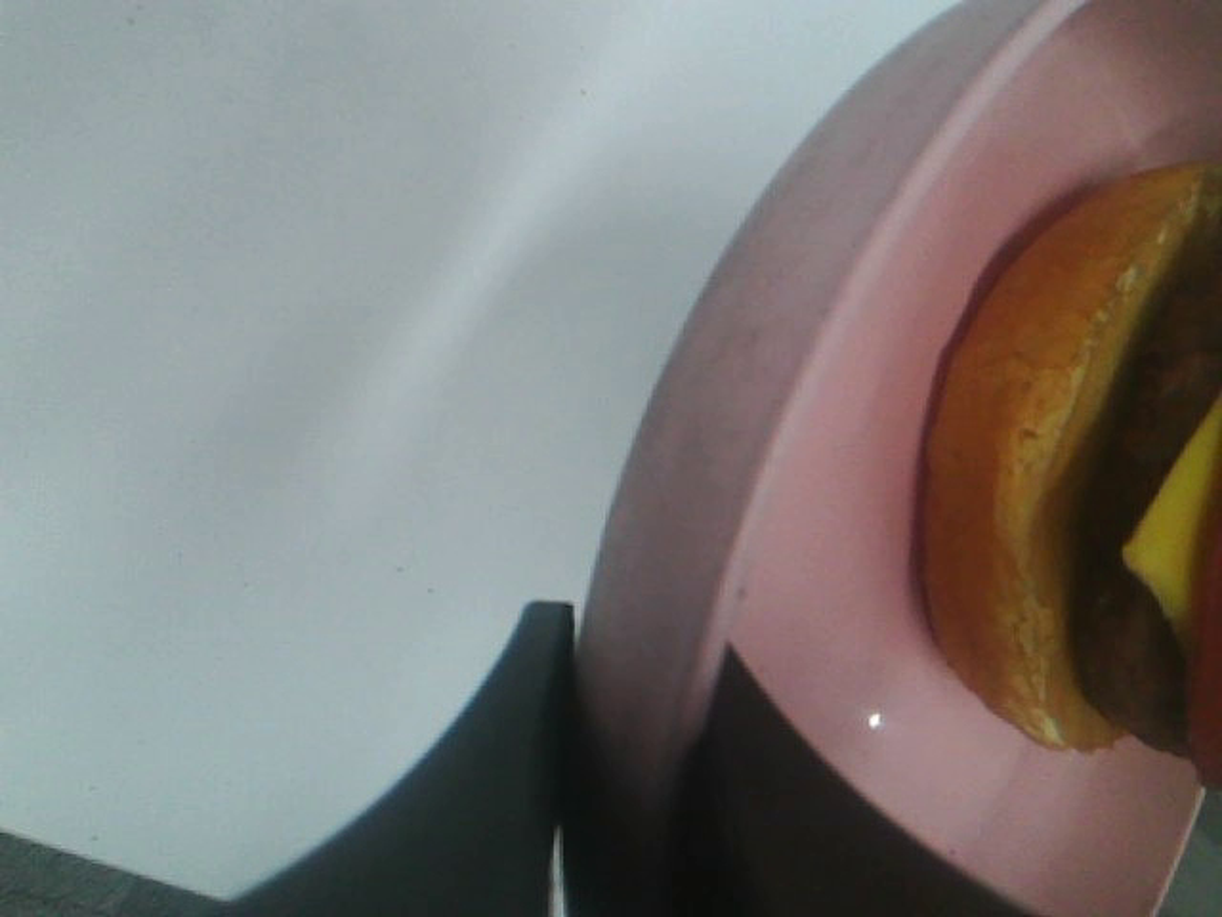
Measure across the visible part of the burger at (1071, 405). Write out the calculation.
Actual span: about 8.3 cm
Edges: (1071, 209), (1071, 747)
Span in pixels = 747 - 209 = 538 px
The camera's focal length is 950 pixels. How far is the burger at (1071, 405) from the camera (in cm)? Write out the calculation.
Depth = focal length * actual span / span in pixels = 950 * 8.3 / 538 = 14.7 cm
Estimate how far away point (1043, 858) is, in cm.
18.3
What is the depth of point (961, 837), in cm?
17.5
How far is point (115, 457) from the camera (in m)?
0.215
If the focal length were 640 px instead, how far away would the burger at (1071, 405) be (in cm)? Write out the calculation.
Depth = focal length * actual span / span in pixels = 640 * 8.3 / 538 = 9.9 cm
